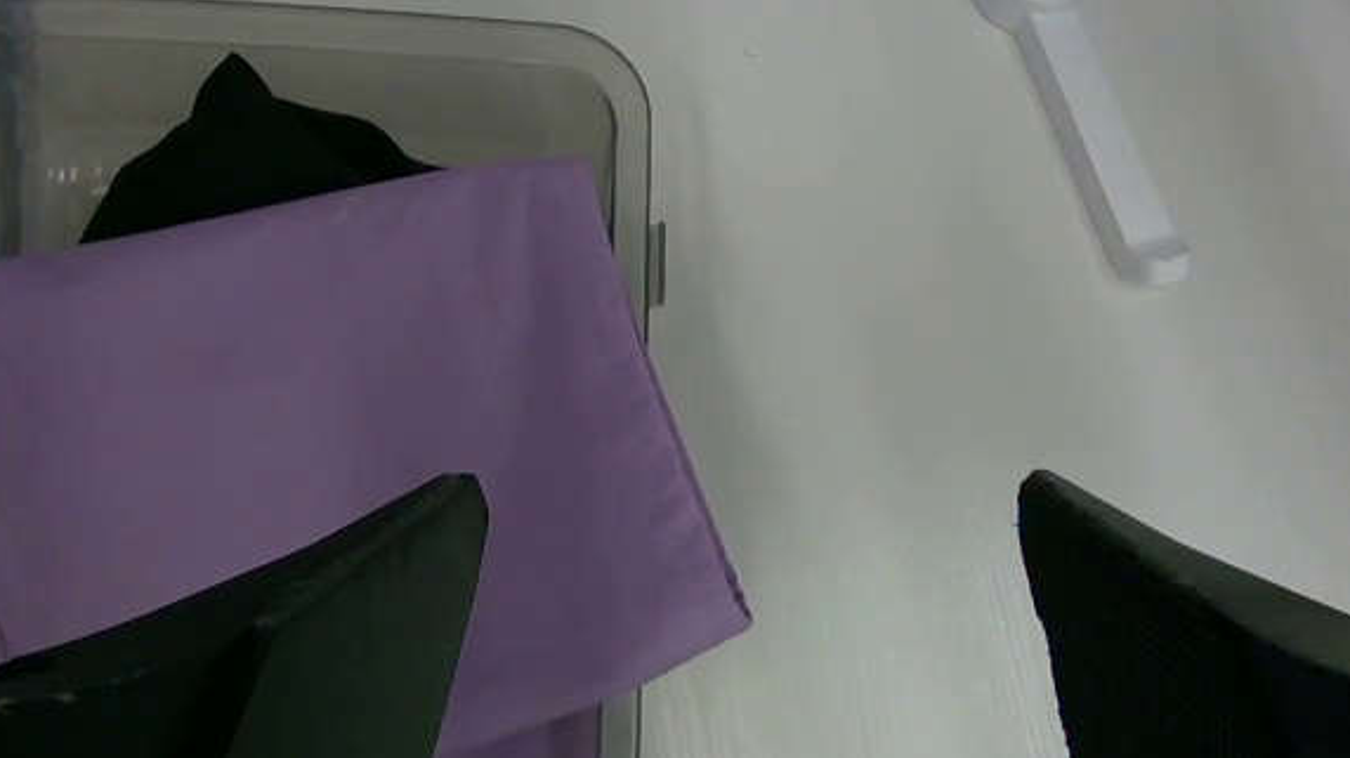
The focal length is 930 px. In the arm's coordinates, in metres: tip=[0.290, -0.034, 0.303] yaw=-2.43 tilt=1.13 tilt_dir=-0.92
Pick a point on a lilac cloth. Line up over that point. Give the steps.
Lilac cloth: pixel (208, 393)
Where the gripper would land: (685, 560)
Offset right in the picture ≈ -0.175 m
Offset up in the picture ≈ 0.060 m
Picture right, in the arm's axes = (cos(yaw), sin(yaw)) = (cos(-2.43), sin(-2.43)) = (-0.757, -0.653)
Picture up, in the arm's axes = (-sin(yaw), cos(yaw)) = (0.653, -0.757)
Move = offset right × picture right + offset up × picture up = -0.175 × (-0.757, -0.653) + 0.060 × (0.653, -0.757) = (0.172, 0.069) m
Goal = tip + move = (0.290, -0.034) + (0.172, 0.069) = (0.462, 0.035) m
Distance to move = √(0.172² + 0.069²) = 0.185 m
Already lined up (within 0.02 m)? 0.185 ≥ 0.02, so no
